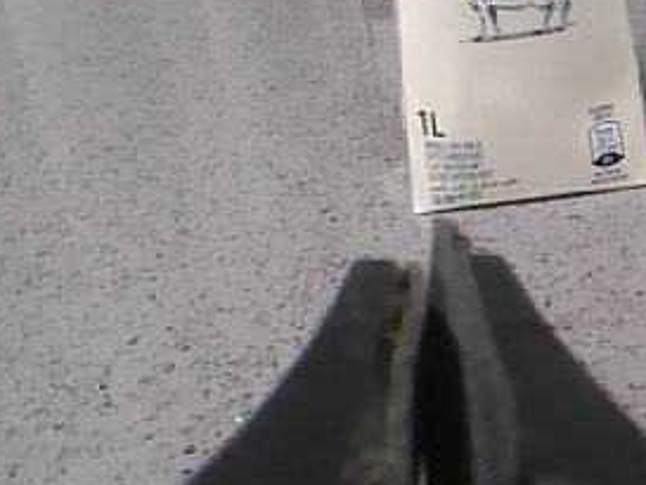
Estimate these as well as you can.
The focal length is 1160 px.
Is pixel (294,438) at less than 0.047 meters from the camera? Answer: No
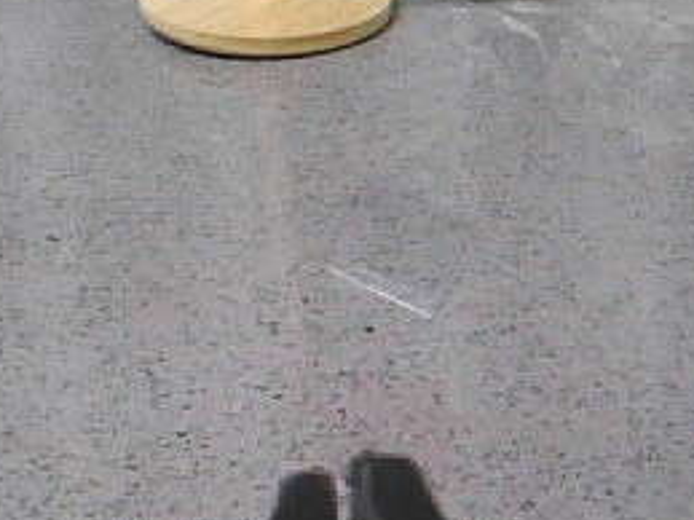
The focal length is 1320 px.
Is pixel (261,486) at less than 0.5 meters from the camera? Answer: Yes
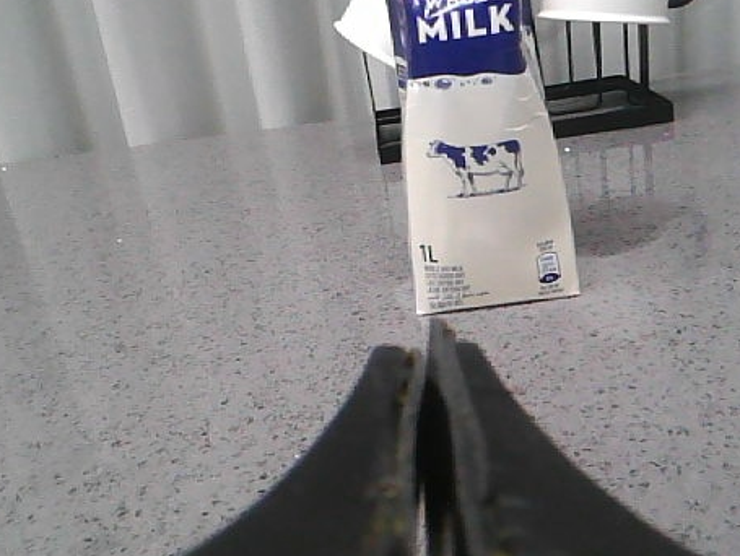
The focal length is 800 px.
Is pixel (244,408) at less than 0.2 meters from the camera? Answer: No
